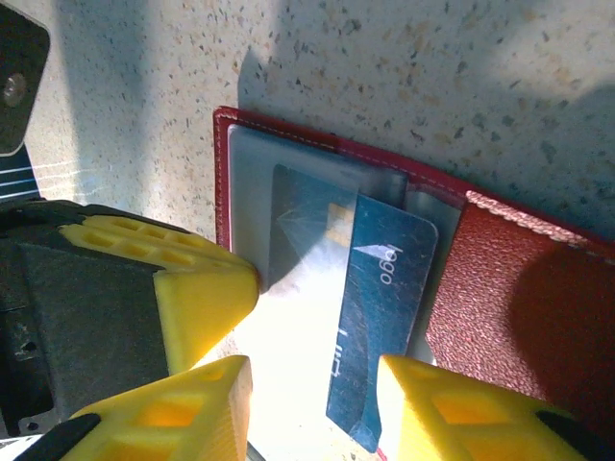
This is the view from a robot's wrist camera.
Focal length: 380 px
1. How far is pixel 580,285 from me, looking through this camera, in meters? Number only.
0.071
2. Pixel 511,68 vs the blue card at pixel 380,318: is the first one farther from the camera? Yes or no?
No
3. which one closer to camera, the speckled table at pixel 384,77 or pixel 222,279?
speckled table at pixel 384,77
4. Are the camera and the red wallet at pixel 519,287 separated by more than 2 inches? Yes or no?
Yes
